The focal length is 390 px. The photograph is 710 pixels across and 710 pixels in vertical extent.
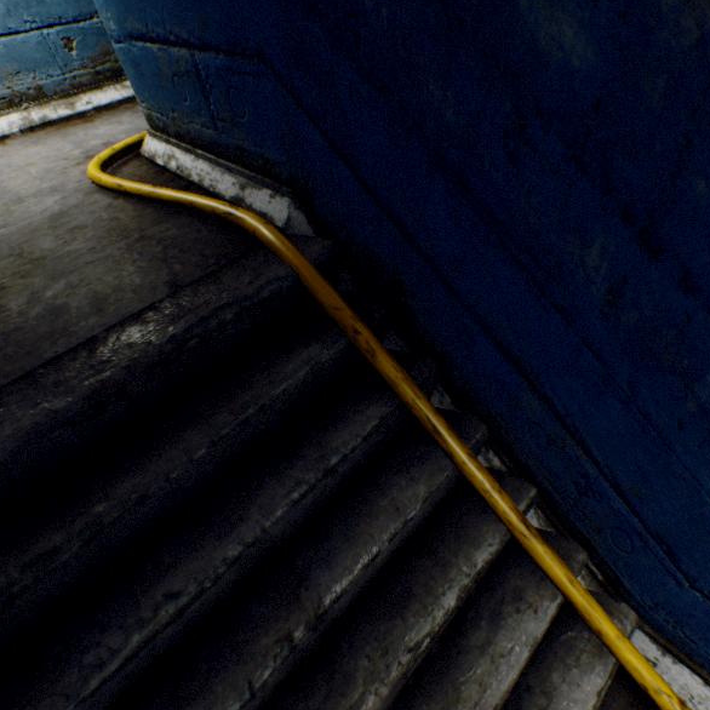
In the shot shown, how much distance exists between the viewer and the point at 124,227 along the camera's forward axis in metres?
1.87

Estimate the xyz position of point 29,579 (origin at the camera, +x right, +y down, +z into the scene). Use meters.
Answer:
(-0.83, 0.57, 1.00)

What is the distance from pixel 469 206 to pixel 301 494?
1.00 metres

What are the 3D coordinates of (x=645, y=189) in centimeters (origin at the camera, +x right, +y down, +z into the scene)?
(54, -31, 72)

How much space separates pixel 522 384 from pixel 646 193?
26.4 inches

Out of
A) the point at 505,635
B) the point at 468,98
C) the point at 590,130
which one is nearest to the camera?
the point at 590,130

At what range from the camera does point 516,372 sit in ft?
4.11

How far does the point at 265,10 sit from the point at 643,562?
7.00 feet

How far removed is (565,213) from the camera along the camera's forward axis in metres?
0.85

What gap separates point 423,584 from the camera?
1362 millimetres

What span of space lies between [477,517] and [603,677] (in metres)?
0.69

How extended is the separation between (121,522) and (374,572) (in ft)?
2.67

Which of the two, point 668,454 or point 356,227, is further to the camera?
point 356,227

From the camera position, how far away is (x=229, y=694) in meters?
1.08

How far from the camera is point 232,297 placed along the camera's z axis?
4.51 ft

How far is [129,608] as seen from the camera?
108cm

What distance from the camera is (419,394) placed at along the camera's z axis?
143cm

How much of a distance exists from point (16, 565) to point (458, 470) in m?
1.35

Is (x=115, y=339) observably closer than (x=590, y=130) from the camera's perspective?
No

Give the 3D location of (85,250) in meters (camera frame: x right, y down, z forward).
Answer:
(-1.25, -0.49, 1.76)

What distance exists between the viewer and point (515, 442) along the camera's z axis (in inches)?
58.2

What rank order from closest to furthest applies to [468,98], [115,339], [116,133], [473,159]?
[468,98] → [473,159] → [115,339] → [116,133]

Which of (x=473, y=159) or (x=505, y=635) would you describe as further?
(x=505, y=635)
